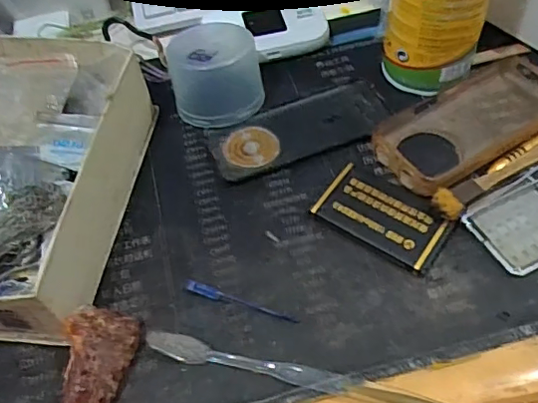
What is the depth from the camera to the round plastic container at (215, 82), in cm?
38.8
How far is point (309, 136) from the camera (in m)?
0.39
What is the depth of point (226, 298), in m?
0.31
